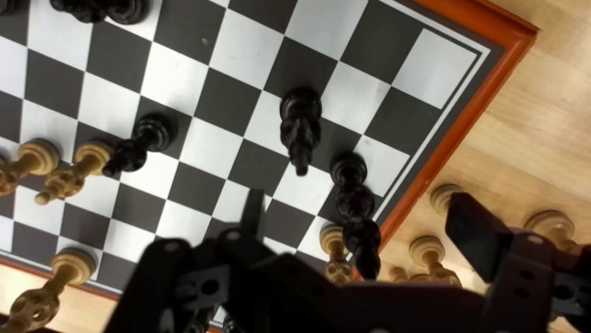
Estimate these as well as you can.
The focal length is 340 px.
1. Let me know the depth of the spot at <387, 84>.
approximately 9.0 in
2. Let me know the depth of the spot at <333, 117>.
approximately 9.5 in
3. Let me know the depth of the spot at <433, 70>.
approximately 8.8 in
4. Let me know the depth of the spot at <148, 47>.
approximately 9.0 in
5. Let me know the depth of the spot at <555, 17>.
approximately 8.8 in
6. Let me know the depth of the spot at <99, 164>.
approximately 9.9 in
